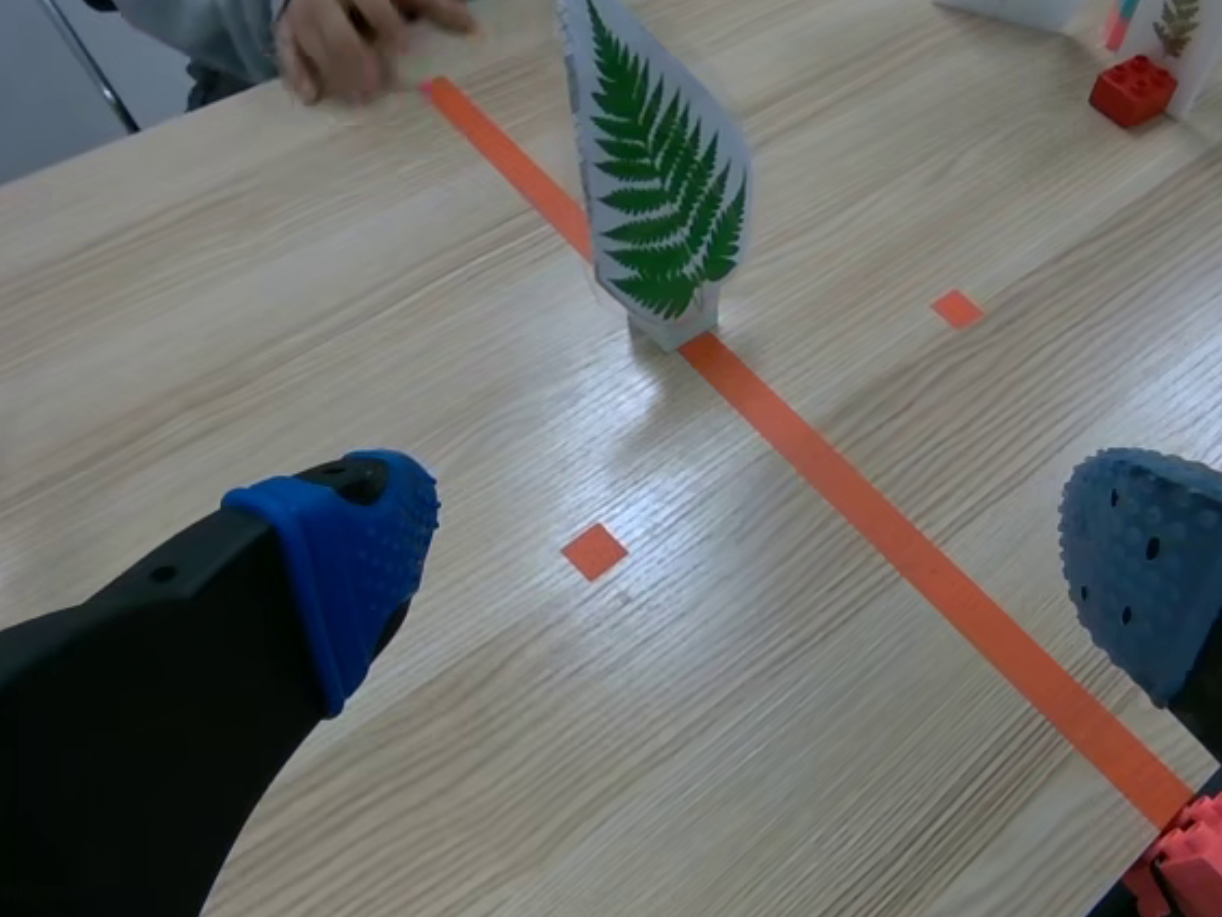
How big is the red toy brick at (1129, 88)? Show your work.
Real size ≈ 4.2 cm
Edge pixels: (1105, 72), (1162, 110)
Size in the image = sqrt((1162 - 1105)^2 + (110 - 72)^2) = 69 px
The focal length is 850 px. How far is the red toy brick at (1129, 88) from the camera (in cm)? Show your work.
Distance from the camera = focal length * real size / size in the image = 850 * 4.2 / 69 = 51.7 cm
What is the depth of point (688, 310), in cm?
39.1
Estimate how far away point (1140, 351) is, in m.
0.409
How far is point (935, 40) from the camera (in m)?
0.549
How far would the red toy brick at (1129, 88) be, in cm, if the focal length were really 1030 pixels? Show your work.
Distance from the camera = focal length * real size / size in the image = 1030 * 4.2 / 69 = 62.7 cm
